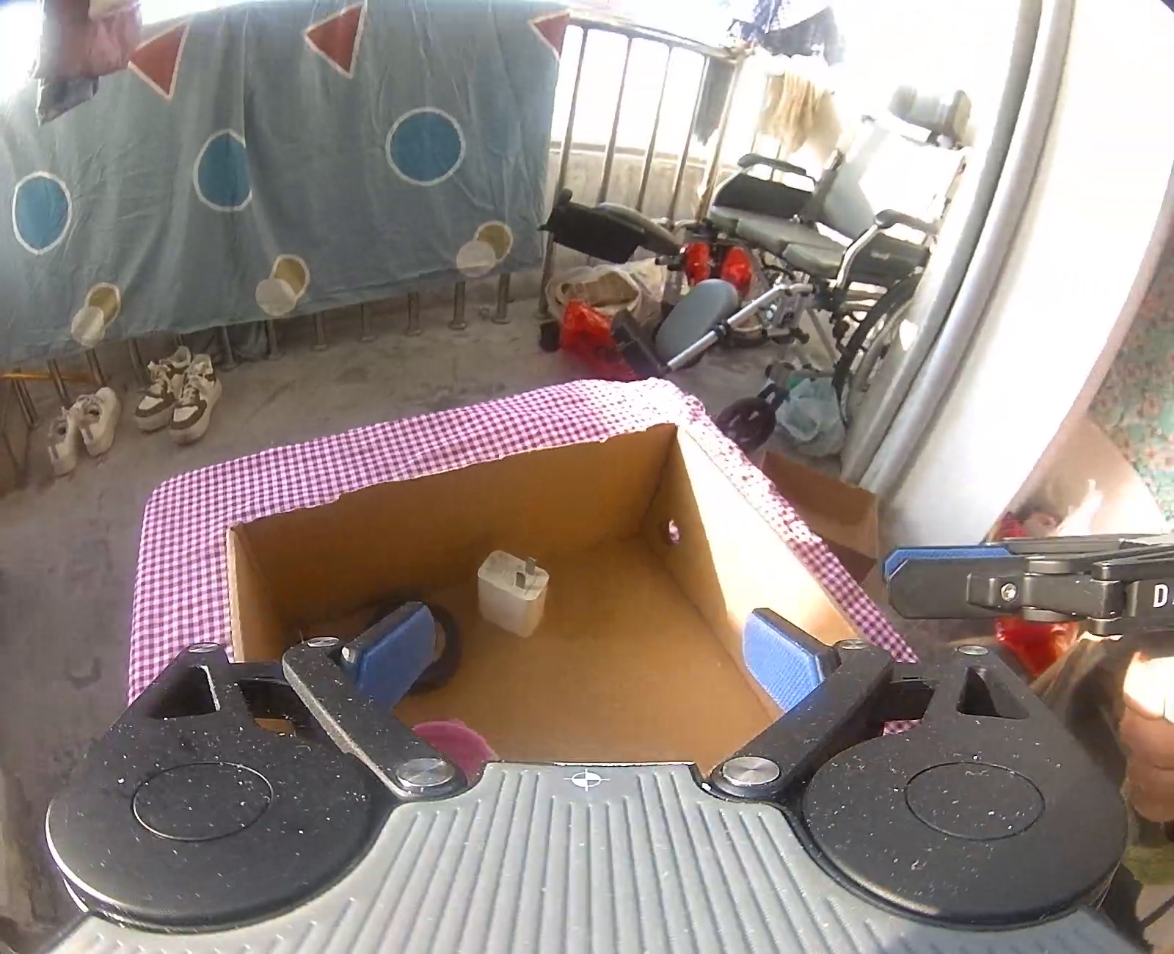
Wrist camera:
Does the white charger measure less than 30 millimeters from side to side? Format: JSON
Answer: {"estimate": false}
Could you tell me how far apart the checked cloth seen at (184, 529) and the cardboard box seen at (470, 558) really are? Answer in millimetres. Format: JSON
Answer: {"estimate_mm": 253}
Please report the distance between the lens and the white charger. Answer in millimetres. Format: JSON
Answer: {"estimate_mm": 325}
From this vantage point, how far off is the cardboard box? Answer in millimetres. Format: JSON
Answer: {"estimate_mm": 355}
